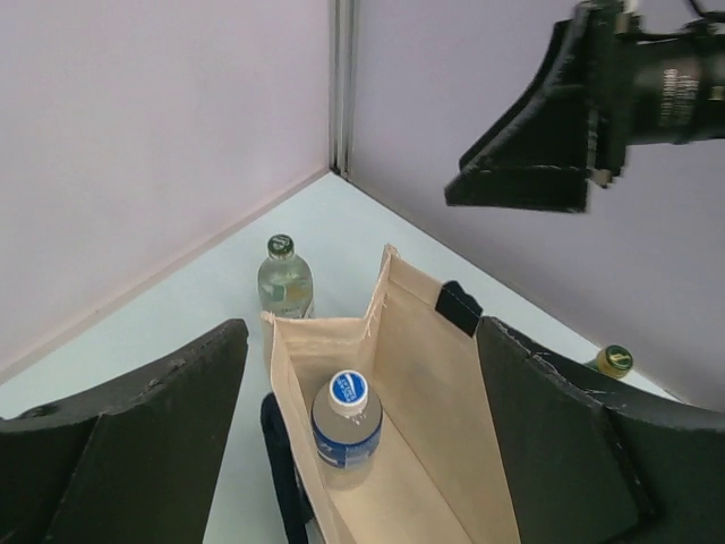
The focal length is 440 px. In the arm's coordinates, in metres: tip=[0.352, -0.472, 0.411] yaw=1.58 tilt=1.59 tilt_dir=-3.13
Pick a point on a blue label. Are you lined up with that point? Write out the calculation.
Blue label: pixel (348, 388)
Spot straight below the gripper: (341, 541)
Gap right in the image ≈ 0.001 m
Gap up in the image ≈ 0.070 m
Image right, in the arm's axes = (cos(yaw), sin(yaw)) = (cos(1.58), sin(1.58)) = (-0.009, 1.000)
Image up, in the arm's axes = (-sin(yaw), cos(yaw)) = (-1.000, -0.009)
Move = gap right × image right + gap up × image up = 0.001 × (-0.009, 1.000) + 0.070 × (-1.000, -0.009) = (-0.070, 0.000) m
Target = tip + move = (0.352, -0.472) + (-0.070, 0.000) = (0.282, -0.472) m
Distance to move = √((-0.070)² + 0.000²) = 0.070 m
Lined up (within 0.02 m)? 0.070 ≥ 0.02, so no
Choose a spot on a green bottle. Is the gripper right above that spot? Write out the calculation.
Green bottle: pixel (613, 362)
Spot straight below the gripper: (341, 541)
Gap right in the image ≈ 0.235 m
Gap up in the image ≈ 0.109 m
Image right, in the arm's axes = (cos(yaw), sin(yaw)) = (cos(1.58), sin(1.58)) = (-0.009, 1.000)
Image up, in the arm's axes = (-sin(yaw), cos(yaw)) = (-1.000, -0.009)
Move = gap right × image right + gap up × image up = 0.235 × (-0.009, 1.000) + 0.109 × (-1.000, -0.009) = (-0.111, 0.234) m
Target = tip + move = (0.352, -0.472) + (-0.111, 0.234) = (0.241, -0.238) m
Distance to move = √((-0.111)² + 0.234²) = 0.259 m
Lined up (within 0.02 m)? 0.259 ≥ 0.02, so no
